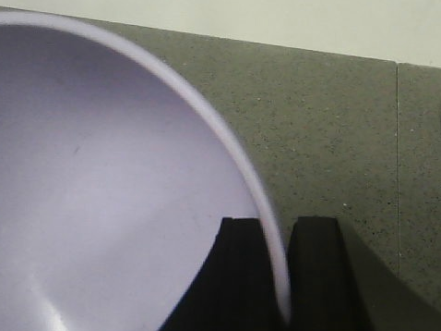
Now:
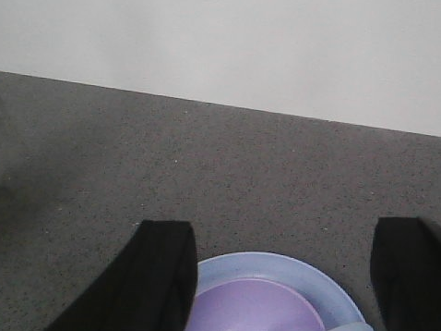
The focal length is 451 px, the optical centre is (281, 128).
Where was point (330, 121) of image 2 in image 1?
[221, 38]
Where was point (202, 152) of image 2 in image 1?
hidden
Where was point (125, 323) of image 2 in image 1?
on the gripper
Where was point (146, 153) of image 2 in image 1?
hidden
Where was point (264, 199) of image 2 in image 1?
hidden
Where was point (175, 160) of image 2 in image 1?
hidden
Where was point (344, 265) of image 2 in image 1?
hidden
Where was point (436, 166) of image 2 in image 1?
[316, 76]
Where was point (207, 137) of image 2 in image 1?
hidden
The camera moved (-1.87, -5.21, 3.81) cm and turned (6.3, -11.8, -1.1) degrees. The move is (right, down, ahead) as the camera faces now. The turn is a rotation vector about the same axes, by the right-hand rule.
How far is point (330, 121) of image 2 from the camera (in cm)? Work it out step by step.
Same point in image 1: (221, 38)
Lens distortion: small
Without the rotation = (221, 38) rotated by (-6.3, 11.8, 1.1) degrees = (316, 89)
Disparity in y = 89 - 121 = -32 px
Pixels from centre = 89 - 128 = -39 px
Depth = (focal length * move down - pixels from centre * move ahead) / disparity = (451 * (-5.21) - (-39) * 3.81) / (-32) = (-2349.71 - (-148.59)) / (-32) = -2201.12 / (-32) = 68.8 cm
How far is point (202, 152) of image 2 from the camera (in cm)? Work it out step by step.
Same point in image 1: hidden, so can't triangulate
Depth by eye ~ 64.5 cm
